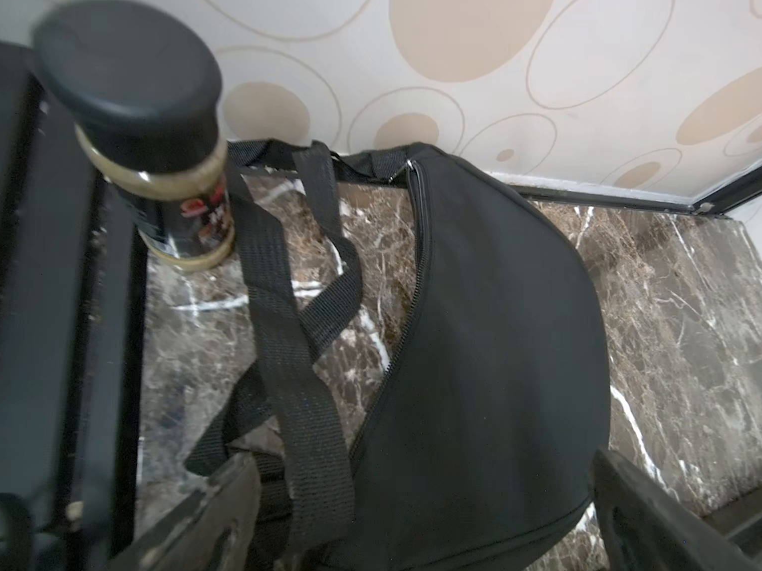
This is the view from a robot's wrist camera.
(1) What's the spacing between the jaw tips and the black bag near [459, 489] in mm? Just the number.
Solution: 90
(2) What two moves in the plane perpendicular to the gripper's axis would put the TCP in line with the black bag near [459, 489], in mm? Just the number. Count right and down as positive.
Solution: [18, 77]
